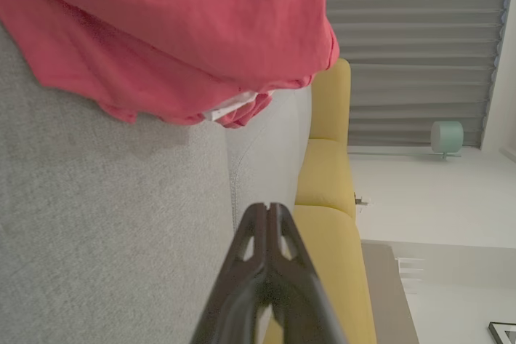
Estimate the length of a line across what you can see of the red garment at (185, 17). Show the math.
Actual size ~ 11.5 cm
Edge pixels: (0, 17), (325, 17)
Size in the image = 325 - 0 = 325 px
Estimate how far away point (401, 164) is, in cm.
321.5
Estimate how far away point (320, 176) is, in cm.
209.5
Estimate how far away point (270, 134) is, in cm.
93.0
